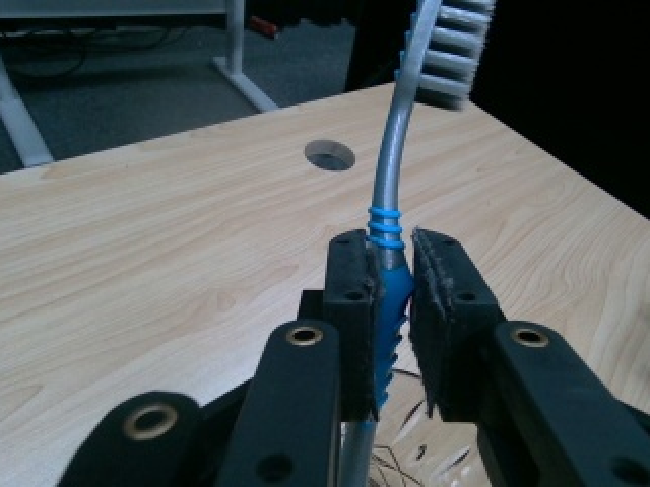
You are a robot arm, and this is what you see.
Q1. Next, the distance between the surface at (309, 287) and the surface at (336, 39). In metres, please.
A1. 2.15

Q2. Range to the surface at (102, 214)? In metres, please.
A2. 0.32

Q3. what's the gap in depth from the surface at (21, 289) to the surface at (307, 57)
In metres, please.
A3. 1.72

